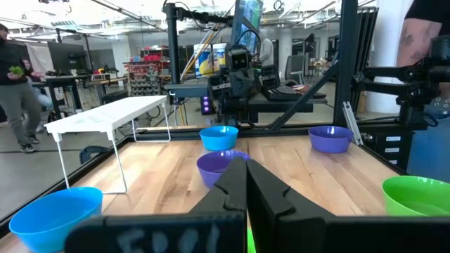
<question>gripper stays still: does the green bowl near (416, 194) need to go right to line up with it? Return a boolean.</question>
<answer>False</answer>
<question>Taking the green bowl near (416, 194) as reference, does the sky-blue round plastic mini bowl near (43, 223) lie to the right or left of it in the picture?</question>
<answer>Left.</answer>
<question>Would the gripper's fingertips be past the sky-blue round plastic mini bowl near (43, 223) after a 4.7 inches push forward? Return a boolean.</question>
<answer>False</answer>
